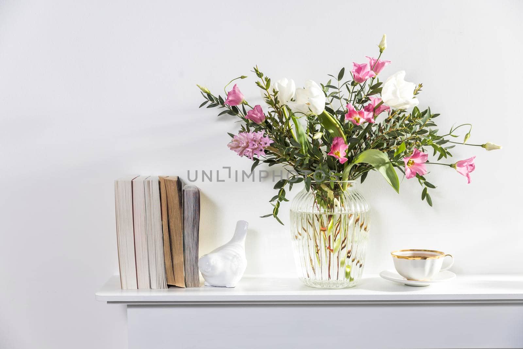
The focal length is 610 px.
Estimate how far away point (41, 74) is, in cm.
125.0
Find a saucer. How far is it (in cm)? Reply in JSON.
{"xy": [417, 282], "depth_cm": 115.0}
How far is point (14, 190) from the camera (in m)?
1.257
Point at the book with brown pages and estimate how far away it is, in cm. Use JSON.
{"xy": [125, 232], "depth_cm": 114.3}
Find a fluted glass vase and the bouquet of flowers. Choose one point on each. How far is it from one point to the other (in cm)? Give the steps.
Fluted glass vase: pixel (329, 234), depth ≈ 115.1 cm
Bouquet of flowers: pixel (342, 129), depth ≈ 116.8 cm
Gap in the image plane ≈ 20.1 cm
Depth gap = 116.8 - 115.1 = 1.7 cm
Distance = sqrt(gap in the image plane^2 + depth gap^2) = sqrt(20.1^2 + 1.7^2) = 20.2 cm
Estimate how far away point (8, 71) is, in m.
1.246
